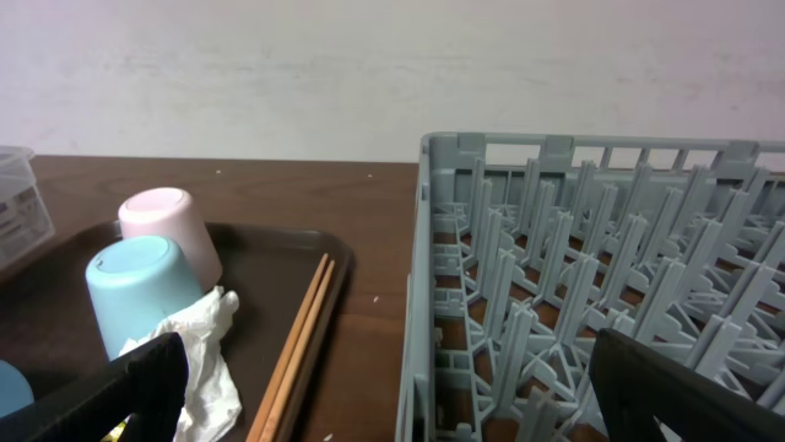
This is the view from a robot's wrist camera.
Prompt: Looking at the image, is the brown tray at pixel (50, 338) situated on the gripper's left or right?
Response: The answer is left.

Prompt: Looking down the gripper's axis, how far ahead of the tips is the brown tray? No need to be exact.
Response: Estimated 17 centimeters.

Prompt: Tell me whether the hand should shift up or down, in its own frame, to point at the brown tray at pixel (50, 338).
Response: Shift down.

